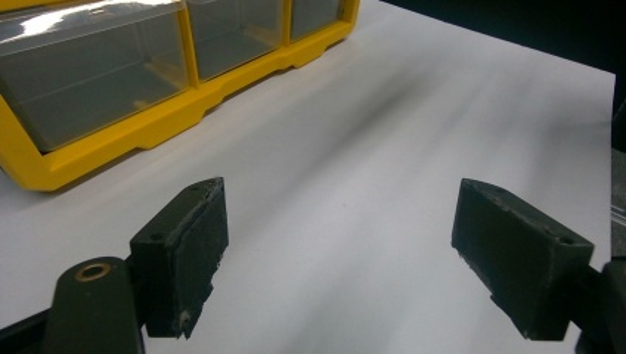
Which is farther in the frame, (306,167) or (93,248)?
(306,167)

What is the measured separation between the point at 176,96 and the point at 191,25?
0.057 meters

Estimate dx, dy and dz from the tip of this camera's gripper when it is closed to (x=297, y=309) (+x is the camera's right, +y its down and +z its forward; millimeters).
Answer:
(-18, 66, 66)

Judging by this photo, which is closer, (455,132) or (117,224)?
(117,224)

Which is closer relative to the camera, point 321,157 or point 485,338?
point 485,338

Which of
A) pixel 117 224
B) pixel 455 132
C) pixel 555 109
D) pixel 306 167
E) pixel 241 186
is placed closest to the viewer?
pixel 117 224

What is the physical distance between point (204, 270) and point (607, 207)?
0.333 metres

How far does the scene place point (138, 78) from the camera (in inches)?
8.95

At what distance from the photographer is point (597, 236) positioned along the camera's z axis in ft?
0.798

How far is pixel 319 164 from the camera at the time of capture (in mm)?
262

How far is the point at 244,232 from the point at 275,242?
0.071 feet

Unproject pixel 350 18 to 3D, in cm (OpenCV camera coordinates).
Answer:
(4.9, -20.6, 41.3)

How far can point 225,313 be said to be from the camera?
0.173 metres

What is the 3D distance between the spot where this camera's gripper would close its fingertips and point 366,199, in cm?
13.2

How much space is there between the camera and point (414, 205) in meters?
0.243

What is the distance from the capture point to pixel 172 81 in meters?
0.252

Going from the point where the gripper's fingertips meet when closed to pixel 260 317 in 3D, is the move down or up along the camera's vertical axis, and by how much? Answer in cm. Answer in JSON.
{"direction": "down", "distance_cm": 6.9}

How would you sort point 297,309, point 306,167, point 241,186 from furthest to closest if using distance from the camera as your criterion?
1. point 306,167
2. point 241,186
3. point 297,309

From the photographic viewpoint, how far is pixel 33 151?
0.601 feet

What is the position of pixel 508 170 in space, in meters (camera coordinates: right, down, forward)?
(0.175, -0.006, 0.286)

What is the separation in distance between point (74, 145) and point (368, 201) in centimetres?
20.5

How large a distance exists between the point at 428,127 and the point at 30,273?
32.1cm

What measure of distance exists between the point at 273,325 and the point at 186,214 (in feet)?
0.387

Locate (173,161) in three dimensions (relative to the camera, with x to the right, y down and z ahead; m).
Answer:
(-0.107, -0.012, 0.245)

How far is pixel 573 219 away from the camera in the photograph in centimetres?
25.4

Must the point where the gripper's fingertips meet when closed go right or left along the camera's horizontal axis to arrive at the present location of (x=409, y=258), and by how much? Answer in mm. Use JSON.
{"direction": "right", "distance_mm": 54}

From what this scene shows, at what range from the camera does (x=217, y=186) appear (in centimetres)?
9.5
